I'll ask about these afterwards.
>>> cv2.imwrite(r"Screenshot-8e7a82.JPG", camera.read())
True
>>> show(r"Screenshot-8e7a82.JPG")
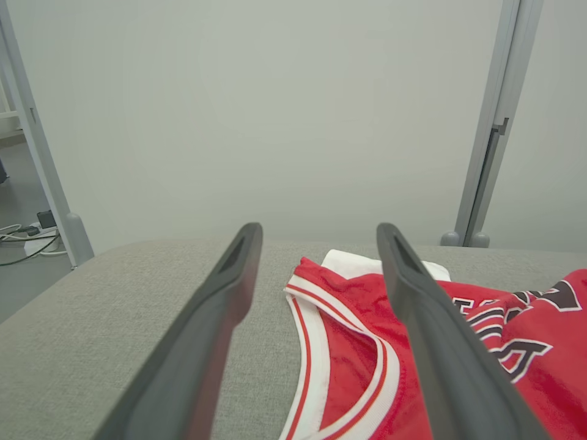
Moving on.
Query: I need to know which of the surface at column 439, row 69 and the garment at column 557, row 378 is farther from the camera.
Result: the surface at column 439, row 69
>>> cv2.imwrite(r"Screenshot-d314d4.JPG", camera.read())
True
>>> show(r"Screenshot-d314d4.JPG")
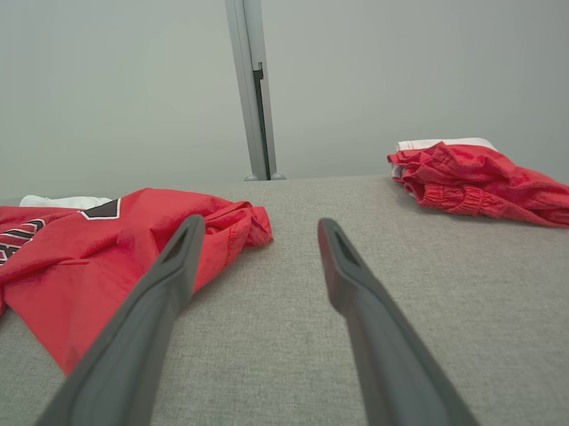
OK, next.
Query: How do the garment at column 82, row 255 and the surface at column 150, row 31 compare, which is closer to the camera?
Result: the garment at column 82, row 255
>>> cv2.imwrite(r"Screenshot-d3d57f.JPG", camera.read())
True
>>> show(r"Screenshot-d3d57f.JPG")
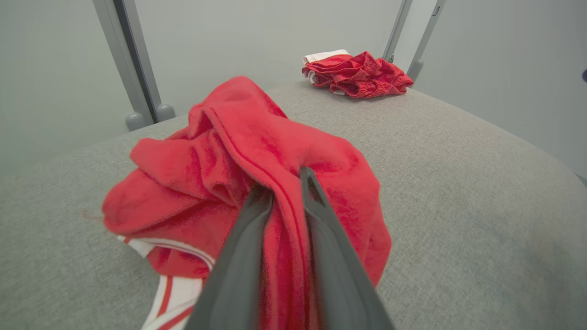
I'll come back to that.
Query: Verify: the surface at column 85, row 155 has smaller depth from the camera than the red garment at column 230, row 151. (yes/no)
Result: no
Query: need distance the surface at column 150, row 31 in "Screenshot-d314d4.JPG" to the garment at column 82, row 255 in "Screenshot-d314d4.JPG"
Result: 20.7 inches
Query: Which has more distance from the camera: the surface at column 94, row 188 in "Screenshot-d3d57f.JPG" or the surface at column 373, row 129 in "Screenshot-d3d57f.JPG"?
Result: the surface at column 373, row 129 in "Screenshot-d3d57f.JPG"
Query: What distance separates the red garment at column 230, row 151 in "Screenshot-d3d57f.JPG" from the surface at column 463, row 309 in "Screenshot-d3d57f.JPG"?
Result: 7.5 inches
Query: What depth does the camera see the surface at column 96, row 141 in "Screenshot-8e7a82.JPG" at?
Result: 28.4 inches
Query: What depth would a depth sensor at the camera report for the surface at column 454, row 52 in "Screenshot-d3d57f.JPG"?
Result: 30.1 inches
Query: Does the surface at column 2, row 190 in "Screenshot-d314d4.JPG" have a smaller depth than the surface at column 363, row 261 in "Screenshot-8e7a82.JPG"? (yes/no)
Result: no
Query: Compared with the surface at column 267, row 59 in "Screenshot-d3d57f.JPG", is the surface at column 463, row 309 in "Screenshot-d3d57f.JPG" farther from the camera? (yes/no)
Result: no
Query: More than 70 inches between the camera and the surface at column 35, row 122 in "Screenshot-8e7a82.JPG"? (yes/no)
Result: no
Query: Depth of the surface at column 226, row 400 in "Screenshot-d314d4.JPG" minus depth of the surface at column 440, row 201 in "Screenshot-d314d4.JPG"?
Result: -5.1 inches
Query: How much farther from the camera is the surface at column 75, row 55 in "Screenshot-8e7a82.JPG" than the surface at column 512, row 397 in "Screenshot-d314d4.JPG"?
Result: 18.7 inches
